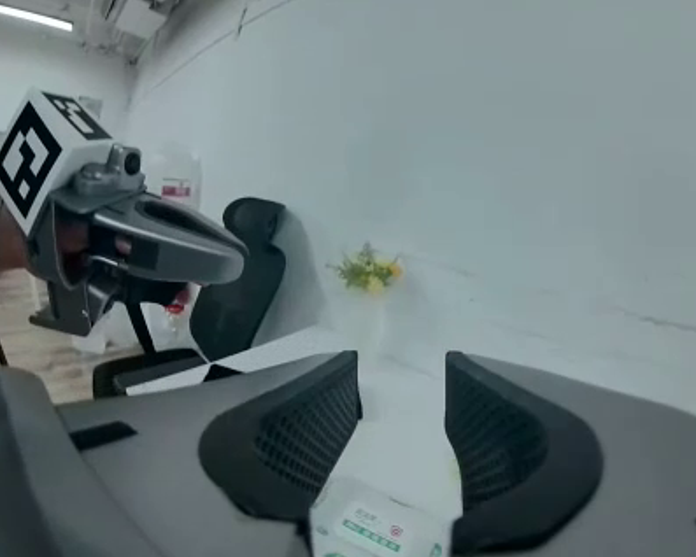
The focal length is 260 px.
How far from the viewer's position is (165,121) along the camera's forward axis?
1859mm

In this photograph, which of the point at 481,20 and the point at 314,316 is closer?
the point at 481,20

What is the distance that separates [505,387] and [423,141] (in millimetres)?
671

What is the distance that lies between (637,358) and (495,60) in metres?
0.789

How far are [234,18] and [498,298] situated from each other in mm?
2055

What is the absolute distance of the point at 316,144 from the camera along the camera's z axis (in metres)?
0.826

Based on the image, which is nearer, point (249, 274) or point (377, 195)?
point (377, 195)

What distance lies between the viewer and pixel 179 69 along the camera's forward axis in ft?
5.579

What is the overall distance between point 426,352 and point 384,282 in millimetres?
227

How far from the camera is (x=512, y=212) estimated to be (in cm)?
50.2

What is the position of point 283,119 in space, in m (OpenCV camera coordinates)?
(-0.274, -0.598, 0.917)

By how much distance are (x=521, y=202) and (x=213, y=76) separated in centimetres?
181.8

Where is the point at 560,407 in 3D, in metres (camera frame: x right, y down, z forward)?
(0.056, 0.039, 0.058)

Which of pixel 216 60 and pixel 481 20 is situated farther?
pixel 216 60

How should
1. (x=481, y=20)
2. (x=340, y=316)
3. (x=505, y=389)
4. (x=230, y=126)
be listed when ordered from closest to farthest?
(x=505, y=389)
(x=481, y=20)
(x=340, y=316)
(x=230, y=126)

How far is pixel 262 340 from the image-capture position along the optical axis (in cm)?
114.4

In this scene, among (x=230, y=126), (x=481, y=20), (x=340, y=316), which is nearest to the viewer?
(x=481, y=20)

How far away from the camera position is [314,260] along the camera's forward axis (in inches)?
35.23

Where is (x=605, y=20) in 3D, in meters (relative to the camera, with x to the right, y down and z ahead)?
(0.581, -0.591, 0.242)

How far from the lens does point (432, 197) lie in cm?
61.5

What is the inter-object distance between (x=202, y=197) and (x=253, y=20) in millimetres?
1016

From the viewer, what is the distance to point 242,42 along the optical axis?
1.081 meters

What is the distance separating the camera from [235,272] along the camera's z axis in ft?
0.599
